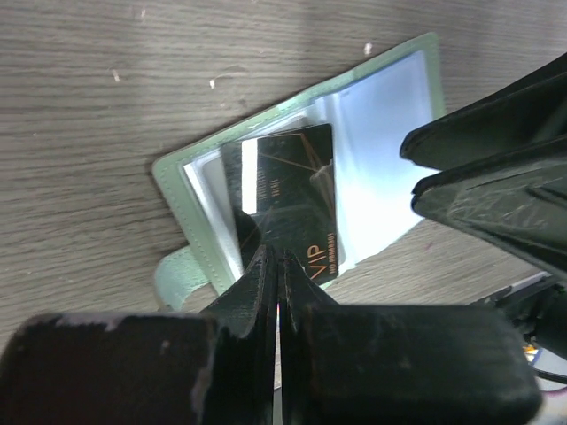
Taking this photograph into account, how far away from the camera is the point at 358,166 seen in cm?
18.3

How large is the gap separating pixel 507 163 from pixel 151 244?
0.440ft

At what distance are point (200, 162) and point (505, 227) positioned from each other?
115 millimetres

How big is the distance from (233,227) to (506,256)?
0.265 metres

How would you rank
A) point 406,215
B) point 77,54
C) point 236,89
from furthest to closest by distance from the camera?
point 406,215 > point 236,89 > point 77,54

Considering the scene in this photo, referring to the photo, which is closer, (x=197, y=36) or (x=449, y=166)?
(x=197, y=36)

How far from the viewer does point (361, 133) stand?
173 millimetres

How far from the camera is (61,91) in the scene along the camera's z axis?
114 mm

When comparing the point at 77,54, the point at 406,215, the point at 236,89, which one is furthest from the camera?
the point at 406,215

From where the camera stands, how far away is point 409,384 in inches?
1.17

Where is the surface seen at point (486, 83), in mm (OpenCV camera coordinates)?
(129, -83, 219)

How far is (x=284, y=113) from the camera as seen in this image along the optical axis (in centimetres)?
15.2

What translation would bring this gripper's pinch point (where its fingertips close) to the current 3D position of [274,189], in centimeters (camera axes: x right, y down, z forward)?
(-0.1, -2.9, 0.8)

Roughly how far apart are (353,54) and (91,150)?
0.401 feet

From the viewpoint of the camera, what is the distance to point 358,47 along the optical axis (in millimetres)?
164

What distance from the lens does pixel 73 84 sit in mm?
115

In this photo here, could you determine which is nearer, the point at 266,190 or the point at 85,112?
the point at 85,112

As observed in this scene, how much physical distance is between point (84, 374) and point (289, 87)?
143mm

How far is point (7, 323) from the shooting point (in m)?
0.127

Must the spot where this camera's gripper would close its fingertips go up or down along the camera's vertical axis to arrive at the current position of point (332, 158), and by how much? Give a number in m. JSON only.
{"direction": "up", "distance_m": 0.045}

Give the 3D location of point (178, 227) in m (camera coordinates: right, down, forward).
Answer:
(-0.045, 0.006, 0.148)

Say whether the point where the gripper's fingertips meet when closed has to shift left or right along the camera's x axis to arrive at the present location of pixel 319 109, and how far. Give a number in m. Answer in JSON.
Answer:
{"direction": "right", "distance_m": 0.019}

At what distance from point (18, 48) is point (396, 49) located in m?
0.158

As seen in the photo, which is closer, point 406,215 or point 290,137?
point 290,137

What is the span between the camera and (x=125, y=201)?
134mm

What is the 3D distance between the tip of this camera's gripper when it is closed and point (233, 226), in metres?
0.024

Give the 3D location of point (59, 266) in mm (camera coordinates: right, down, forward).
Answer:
(-84, 19, 130)
